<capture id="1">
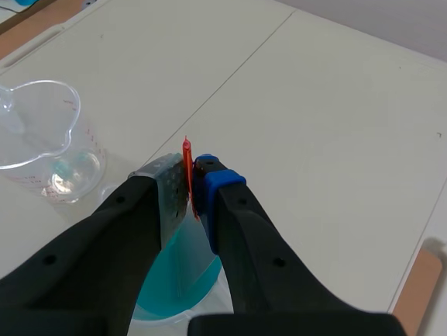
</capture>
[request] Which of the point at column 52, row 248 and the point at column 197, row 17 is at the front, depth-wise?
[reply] the point at column 52, row 248
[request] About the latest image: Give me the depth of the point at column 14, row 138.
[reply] ~10.8 inches
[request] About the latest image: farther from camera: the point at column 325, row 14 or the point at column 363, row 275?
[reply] the point at column 325, row 14
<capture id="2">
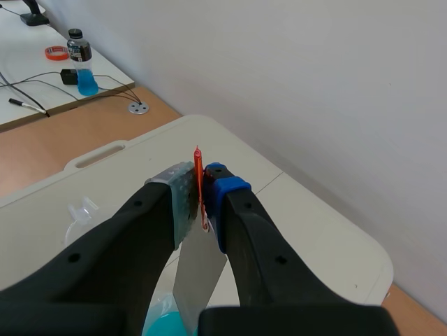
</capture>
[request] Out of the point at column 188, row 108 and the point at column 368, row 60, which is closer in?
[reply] the point at column 368, row 60
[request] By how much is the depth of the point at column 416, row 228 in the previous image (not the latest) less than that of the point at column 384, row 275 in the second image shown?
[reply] 7.7 inches
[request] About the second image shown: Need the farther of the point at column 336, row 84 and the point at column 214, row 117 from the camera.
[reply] the point at column 214, row 117
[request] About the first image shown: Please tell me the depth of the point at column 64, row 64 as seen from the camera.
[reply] ~15.5 inches
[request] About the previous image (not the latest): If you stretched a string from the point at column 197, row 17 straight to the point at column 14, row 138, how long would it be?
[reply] ~11.5 inches
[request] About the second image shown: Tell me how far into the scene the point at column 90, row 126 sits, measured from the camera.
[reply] ~35.5 inches
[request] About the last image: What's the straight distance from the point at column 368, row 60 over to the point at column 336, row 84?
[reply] ~3.1 inches
